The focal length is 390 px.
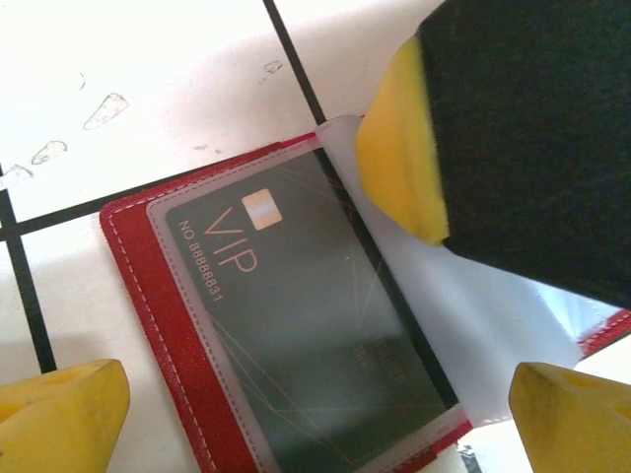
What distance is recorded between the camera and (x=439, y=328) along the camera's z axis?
4.56 inches

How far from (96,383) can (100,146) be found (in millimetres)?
73

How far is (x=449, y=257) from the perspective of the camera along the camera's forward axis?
0.117 m

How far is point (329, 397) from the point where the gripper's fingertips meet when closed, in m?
0.020

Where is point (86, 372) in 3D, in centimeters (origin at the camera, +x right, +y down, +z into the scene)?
(-4.9, 2.9, 8.2)

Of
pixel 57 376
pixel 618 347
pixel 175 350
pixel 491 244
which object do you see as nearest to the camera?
pixel 491 244

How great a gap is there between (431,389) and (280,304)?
51mm

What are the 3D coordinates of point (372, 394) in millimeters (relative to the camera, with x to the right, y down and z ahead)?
(17, 45, 112)

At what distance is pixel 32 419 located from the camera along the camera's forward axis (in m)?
0.065

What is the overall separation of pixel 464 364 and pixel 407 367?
0.66 inches

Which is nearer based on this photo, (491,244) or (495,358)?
(491,244)

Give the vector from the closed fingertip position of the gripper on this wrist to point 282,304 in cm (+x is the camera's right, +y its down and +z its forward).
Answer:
(-1.1, -1.5, 2.1)

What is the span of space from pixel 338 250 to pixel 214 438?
0.206 ft

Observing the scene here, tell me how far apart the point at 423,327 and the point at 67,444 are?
0.303ft

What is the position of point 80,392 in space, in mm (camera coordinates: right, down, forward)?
(-47, 31, 77)

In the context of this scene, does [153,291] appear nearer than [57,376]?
No

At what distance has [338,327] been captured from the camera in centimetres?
11.5

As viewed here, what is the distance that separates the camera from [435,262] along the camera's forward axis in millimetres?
117

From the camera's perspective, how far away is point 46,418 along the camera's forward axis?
0.068 meters

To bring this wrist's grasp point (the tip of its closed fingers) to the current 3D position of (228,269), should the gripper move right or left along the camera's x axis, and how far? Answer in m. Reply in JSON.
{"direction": "left", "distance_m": 0.027}

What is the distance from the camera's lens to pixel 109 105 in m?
0.123

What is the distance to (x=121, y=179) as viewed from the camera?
0.118m

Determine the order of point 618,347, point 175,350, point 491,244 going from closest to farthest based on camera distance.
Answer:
1. point 491,244
2. point 175,350
3. point 618,347

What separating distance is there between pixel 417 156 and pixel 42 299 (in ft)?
0.349

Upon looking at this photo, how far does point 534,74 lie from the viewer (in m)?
0.050

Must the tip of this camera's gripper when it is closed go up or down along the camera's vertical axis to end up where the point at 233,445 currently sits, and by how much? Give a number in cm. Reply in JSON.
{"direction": "down", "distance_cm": 2.1}

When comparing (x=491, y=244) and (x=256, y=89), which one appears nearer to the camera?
(x=491, y=244)
